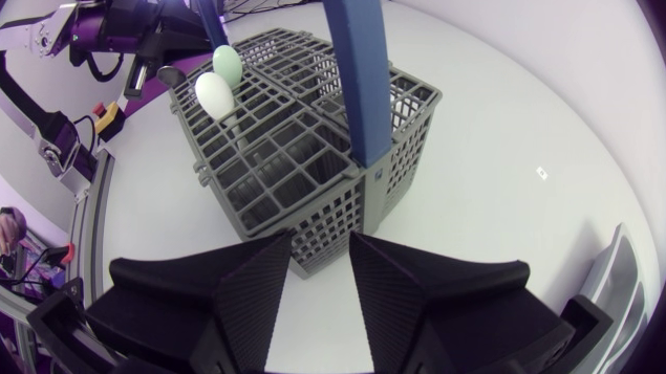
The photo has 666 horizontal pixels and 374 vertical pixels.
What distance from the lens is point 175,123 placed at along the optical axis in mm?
360

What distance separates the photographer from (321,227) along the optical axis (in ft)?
0.46

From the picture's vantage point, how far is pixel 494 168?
23.8 cm

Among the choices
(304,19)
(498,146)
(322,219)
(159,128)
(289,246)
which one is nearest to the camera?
(289,246)

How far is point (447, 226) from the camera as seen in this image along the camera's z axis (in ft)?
0.69

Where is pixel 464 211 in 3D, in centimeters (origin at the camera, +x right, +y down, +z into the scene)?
(13.4, 2.6, 21.7)

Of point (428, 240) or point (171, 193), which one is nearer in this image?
point (428, 240)

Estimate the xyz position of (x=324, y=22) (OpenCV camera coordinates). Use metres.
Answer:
(-0.018, -0.435, 0.524)

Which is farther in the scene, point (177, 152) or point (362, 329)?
point (177, 152)

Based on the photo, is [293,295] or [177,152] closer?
[293,295]

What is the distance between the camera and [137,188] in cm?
28.7

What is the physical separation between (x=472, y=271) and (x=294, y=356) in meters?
0.18

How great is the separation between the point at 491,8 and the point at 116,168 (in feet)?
2.90

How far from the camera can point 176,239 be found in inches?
9.24

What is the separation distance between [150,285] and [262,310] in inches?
1.85

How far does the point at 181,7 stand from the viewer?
0.550 feet

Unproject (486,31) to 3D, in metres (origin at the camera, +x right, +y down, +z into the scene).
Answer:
(0.386, -0.374, 0.404)

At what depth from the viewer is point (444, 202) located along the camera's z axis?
8.89 inches

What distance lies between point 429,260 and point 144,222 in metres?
0.34

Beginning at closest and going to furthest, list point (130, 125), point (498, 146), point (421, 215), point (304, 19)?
point (421, 215) → point (498, 146) → point (130, 125) → point (304, 19)

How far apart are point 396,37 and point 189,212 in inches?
20.11

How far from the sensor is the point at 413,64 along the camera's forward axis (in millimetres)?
365

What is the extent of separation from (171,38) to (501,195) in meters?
0.40
